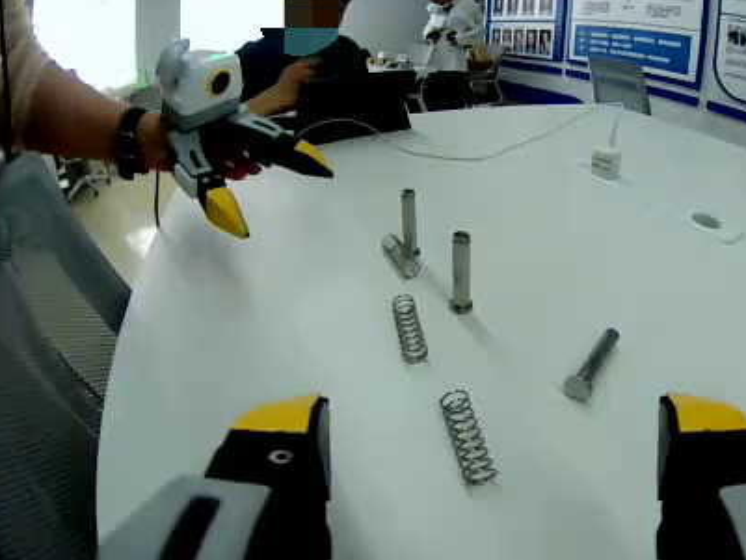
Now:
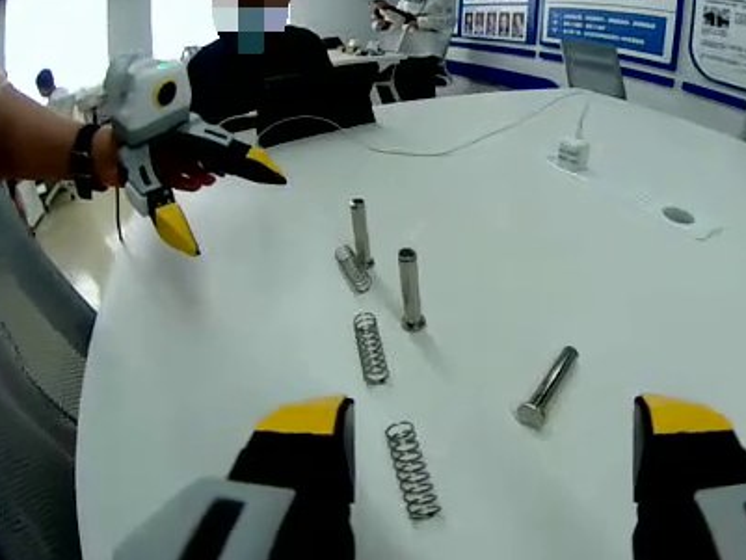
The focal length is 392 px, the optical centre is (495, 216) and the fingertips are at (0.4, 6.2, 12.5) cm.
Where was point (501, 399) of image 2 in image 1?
[546, 374]
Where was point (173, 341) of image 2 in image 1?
[211, 321]
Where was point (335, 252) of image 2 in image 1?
[382, 241]
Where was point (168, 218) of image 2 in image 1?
[218, 201]
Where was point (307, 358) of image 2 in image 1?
[344, 342]
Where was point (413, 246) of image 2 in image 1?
[466, 230]
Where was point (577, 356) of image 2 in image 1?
[618, 338]
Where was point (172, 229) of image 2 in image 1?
[221, 212]
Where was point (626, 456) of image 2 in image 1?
[652, 453]
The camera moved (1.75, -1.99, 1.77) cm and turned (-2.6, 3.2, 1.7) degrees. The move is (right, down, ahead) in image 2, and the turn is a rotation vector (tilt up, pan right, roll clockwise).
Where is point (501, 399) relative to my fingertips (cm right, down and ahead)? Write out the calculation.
Same point in image 1: (546, 374)
Lens distortion: too large to triangulate
Estimated depth ≈ 20.5 cm
Right of the camera ≈ 0.3 cm
Down from the camera ≈ 10.3 cm
Offset = (right, down, depth) − fingertips = (0.3, 10.3, 20.5) − (0.4, 6.2, 12.5) = (-0.1, 4.1, 8.0) cm
Is that point where the fingertips would close? no
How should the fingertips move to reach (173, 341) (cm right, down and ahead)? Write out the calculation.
Same point in image 1: (211, 321)
Lens distortion: too large to triangulate
Estimated depth ≈ 20.2 cm
Right of the camera ≈ -23.3 cm
Down from the camera ≈ 9.1 cm
Offset = (right, down, depth) − fingertips = (-23.3, 9.1, 20.2) − (0.4, 6.2, 12.5) = (-23.7, 2.9, 7.7) cm
Is that point where the fingertips would close? no
